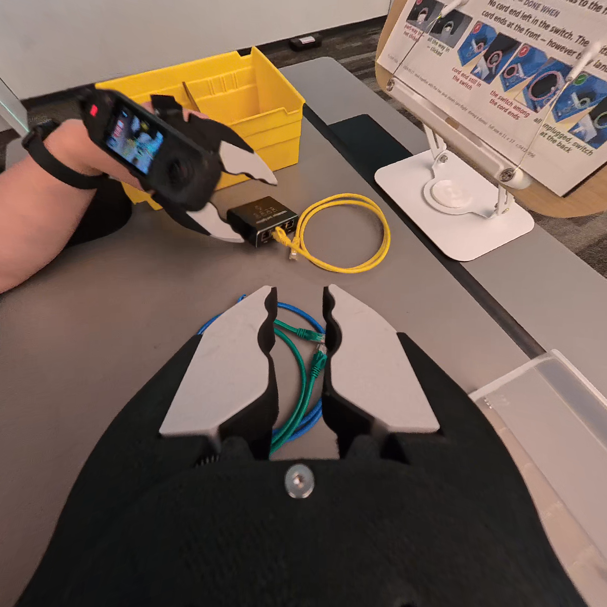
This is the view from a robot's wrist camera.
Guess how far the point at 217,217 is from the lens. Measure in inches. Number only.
11.8
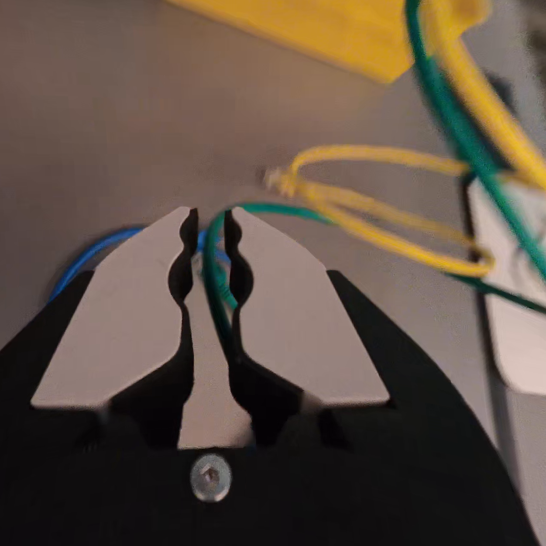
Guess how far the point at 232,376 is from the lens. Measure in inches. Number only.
3.3
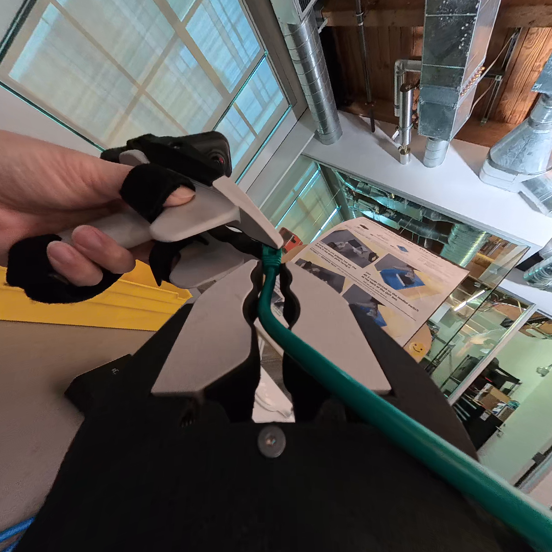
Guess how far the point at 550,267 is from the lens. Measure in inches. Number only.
91.3
